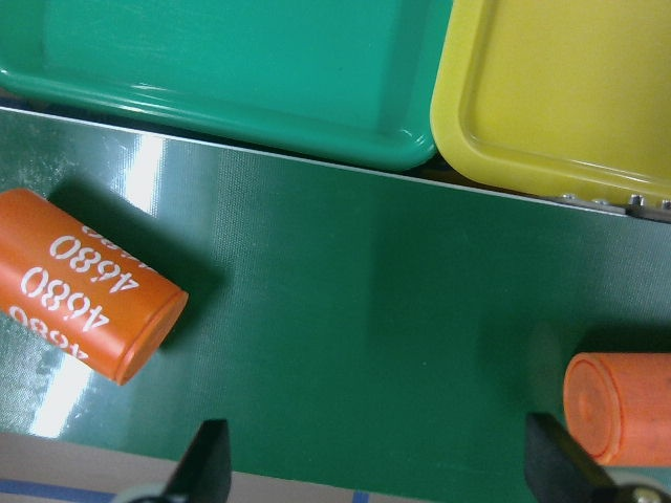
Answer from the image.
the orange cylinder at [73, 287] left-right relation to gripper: left
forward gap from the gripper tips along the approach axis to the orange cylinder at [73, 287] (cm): 2.7
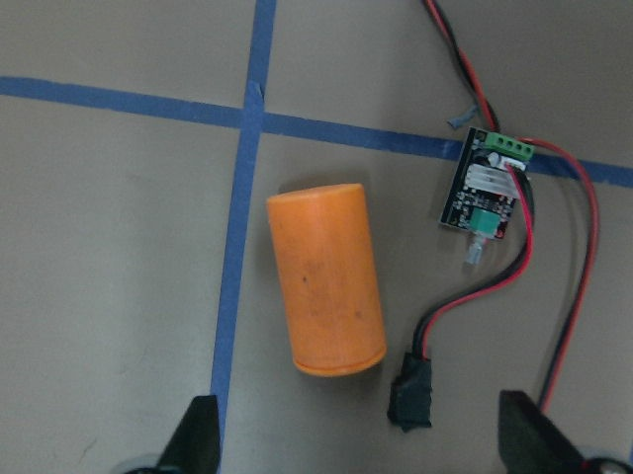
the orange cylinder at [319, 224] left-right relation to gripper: left
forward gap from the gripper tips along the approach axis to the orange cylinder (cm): 4.1
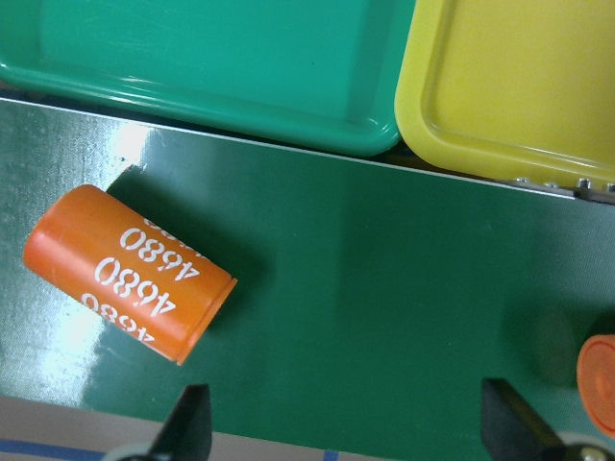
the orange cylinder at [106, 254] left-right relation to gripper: left
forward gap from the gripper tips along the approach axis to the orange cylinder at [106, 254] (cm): 2.8
